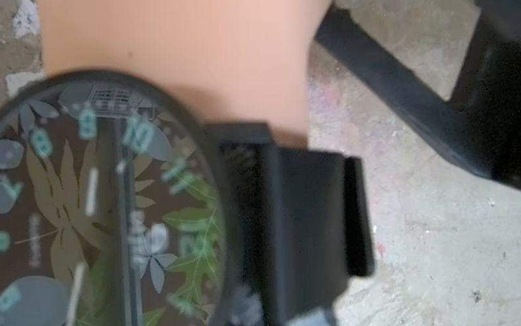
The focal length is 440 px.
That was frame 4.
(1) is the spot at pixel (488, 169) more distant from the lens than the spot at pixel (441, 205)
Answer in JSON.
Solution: {"estimate": false}
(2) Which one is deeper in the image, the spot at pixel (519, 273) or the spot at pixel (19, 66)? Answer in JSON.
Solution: {"estimate": "spot at pixel (519, 273)"}
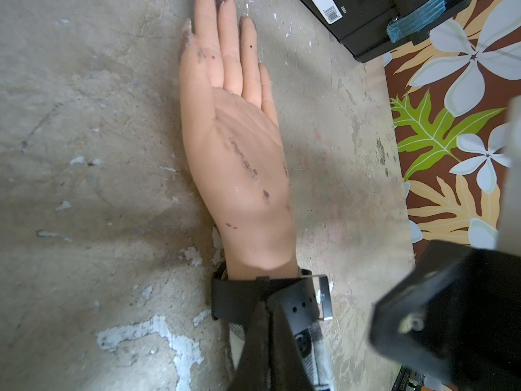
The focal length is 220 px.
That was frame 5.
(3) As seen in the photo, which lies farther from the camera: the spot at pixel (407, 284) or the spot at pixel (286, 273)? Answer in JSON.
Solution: {"estimate": "spot at pixel (286, 273)"}
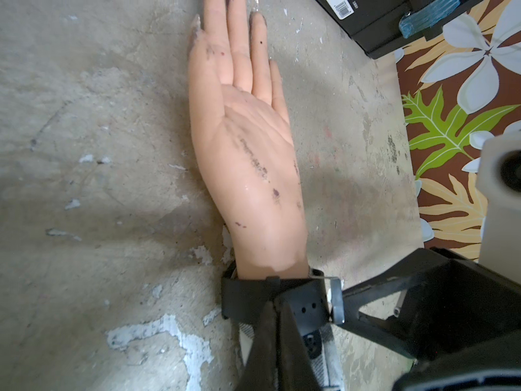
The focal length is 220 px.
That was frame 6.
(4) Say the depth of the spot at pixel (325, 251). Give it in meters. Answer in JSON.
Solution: {"estimate_m": 0.23}
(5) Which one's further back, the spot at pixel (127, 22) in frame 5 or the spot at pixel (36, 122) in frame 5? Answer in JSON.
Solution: {"estimate": "spot at pixel (127, 22) in frame 5"}
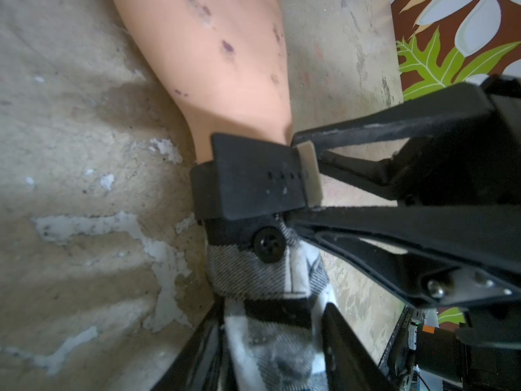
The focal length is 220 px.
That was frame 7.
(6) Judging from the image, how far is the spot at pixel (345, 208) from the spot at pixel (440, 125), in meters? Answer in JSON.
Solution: {"estimate_m": 0.05}
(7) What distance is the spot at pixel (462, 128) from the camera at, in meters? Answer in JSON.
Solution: {"estimate_m": 0.08}
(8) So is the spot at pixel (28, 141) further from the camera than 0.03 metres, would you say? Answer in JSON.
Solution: {"estimate": true}
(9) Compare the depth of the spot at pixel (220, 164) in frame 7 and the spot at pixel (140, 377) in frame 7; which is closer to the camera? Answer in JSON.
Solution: {"estimate": "spot at pixel (220, 164) in frame 7"}
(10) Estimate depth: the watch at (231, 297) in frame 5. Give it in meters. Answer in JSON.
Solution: {"estimate_m": 0.12}
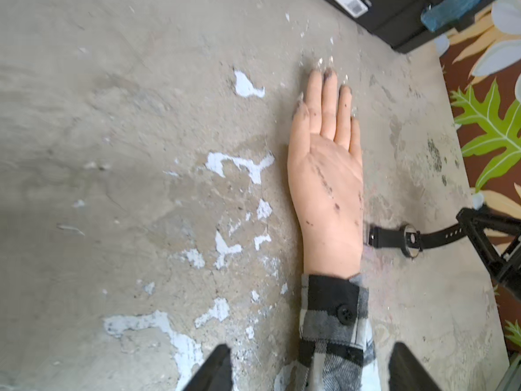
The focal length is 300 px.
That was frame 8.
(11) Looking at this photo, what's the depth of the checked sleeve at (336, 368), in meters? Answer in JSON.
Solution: {"estimate_m": 0.18}
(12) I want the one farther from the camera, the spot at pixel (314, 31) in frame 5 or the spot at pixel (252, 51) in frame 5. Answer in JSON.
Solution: {"estimate": "spot at pixel (314, 31) in frame 5"}
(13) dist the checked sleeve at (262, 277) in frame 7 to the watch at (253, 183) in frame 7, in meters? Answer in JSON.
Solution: {"estimate_m": 0.03}
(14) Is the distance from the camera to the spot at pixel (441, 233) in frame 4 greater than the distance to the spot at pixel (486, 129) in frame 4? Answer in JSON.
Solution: {"estimate": true}
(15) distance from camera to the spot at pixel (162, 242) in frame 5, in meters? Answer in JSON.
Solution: {"estimate_m": 0.13}
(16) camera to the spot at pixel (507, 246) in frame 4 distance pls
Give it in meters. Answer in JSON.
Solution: {"estimate_m": 0.29}
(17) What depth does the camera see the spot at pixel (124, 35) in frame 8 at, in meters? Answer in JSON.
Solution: {"estimate_m": 0.20}
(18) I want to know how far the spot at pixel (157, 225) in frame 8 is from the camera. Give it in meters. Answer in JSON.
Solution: {"estimate_m": 0.19}
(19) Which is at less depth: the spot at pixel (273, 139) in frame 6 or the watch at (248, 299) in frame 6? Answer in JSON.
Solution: {"estimate": "watch at (248, 299) in frame 6"}
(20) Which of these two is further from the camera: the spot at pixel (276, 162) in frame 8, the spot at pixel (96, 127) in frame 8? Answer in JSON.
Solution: {"estimate": "spot at pixel (276, 162) in frame 8"}
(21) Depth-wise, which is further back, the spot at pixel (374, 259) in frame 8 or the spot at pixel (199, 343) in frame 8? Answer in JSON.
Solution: {"estimate": "spot at pixel (374, 259) in frame 8"}
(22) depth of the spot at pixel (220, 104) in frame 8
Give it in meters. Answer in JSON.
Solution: {"estimate_m": 0.23}
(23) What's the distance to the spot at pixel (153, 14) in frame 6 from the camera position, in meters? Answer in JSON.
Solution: {"estimate_m": 0.14}
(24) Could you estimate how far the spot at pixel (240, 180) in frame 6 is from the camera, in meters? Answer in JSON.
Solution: {"estimate_m": 0.11}
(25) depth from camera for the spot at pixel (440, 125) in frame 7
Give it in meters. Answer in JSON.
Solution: {"estimate_m": 0.09}
